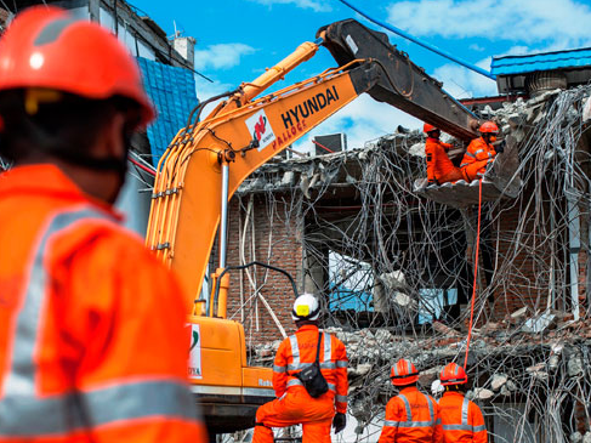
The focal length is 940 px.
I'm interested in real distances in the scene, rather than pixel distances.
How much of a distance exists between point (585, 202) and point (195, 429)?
14803 mm

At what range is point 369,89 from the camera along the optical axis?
1116 centimetres

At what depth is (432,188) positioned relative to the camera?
1263cm

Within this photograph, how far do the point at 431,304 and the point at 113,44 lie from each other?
51.9ft

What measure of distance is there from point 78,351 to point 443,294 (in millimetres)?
17006

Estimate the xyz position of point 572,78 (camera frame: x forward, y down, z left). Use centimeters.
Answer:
(1744, -261, -503)

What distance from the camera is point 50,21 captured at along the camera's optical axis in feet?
6.27

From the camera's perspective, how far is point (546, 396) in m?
14.9

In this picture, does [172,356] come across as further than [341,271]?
No

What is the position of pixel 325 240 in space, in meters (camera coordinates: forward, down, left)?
(18.46, 0.38, -0.59)

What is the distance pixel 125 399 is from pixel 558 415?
44.6ft

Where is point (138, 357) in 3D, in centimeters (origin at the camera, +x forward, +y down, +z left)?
(155, 23, 26)

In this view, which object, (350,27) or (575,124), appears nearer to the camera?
(350,27)

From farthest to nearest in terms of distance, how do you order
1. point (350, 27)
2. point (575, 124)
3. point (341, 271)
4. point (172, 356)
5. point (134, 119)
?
point (341, 271)
point (575, 124)
point (350, 27)
point (134, 119)
point (172, 356)

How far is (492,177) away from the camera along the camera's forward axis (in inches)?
502

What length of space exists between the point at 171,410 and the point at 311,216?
56.0ft

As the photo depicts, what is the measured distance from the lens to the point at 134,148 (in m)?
20.8

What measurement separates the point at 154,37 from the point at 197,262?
53.6ft

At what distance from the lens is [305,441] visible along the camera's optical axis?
8.73 metres

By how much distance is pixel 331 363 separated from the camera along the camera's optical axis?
880cm

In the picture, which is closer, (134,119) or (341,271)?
(134,119)

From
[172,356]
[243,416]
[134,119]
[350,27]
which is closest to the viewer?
[172,356]

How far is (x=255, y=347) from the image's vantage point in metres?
17.6
